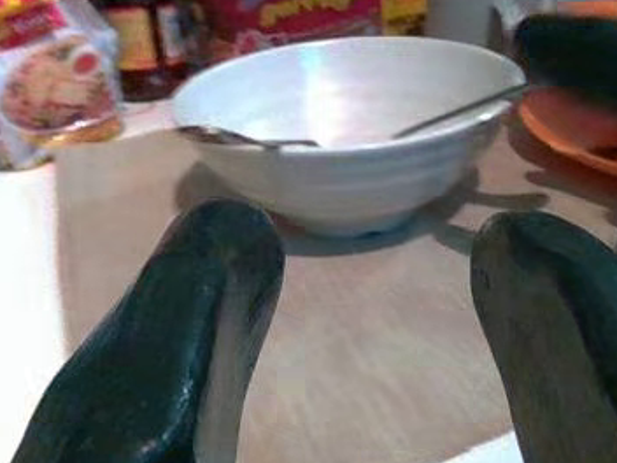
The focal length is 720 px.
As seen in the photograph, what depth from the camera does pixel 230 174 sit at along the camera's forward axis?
297mm

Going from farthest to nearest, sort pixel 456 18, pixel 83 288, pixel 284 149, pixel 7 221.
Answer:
1. pixel 456 18
2. pixel 7 221
3. pixel 83 288
4. pixel 284 149

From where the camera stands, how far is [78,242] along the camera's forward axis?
356mm

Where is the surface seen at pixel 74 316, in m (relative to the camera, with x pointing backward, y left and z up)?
(-0.302, 0.098, -0.035)

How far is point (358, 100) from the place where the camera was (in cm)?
39.9

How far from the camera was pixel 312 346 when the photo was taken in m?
0.269

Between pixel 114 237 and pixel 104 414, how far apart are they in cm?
30.6

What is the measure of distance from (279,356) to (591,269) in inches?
7.74

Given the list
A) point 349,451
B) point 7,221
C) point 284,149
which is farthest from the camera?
point 7,221

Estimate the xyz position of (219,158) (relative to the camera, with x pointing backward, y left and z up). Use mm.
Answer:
(-289, 36, 30)

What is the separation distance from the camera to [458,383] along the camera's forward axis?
24.5 cm

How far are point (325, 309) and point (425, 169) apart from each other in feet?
0.227

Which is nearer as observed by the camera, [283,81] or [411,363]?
[411,363]

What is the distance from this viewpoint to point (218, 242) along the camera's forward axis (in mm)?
86

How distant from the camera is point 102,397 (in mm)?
64

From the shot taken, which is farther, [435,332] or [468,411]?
[435,332]

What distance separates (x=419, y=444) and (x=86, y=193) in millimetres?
254

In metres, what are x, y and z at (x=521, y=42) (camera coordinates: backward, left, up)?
(-0.233, -0.071, 0.063)

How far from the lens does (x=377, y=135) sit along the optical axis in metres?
0.391

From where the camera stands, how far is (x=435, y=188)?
306 millimetres

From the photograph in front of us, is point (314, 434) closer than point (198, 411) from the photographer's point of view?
No

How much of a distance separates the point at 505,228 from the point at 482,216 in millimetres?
246

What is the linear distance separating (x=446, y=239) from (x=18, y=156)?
11.03 inches
